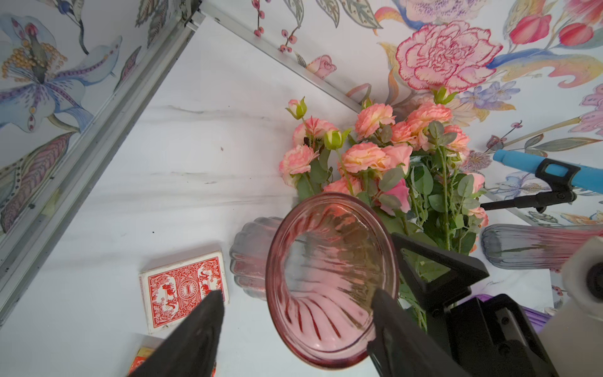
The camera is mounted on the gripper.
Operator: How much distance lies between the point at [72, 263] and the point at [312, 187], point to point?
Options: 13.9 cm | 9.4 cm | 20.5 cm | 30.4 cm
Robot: 30.4 cm
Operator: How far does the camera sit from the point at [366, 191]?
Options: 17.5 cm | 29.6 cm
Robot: 29.6 cm
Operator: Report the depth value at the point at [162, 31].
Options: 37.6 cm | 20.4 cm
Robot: 37.6 cm
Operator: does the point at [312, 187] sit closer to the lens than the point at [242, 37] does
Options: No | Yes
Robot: Yes
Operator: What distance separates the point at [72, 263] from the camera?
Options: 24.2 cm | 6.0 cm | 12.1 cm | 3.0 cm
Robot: 24.2 cm
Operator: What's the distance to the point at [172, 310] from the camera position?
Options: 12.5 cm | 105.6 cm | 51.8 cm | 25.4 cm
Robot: 25.4 cm
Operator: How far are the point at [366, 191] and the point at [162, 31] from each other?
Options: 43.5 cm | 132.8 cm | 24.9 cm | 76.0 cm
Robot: 43.5 cm
